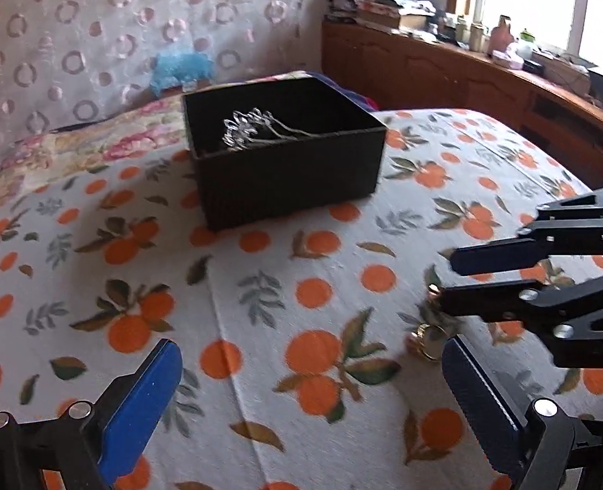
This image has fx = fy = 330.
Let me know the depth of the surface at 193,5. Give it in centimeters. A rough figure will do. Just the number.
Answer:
150
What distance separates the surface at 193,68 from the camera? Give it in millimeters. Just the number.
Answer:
1687
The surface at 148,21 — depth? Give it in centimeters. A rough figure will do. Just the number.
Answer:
143
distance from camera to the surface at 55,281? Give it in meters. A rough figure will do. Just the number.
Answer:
0.18
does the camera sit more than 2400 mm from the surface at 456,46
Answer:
No.
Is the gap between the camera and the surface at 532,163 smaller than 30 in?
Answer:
Yes.
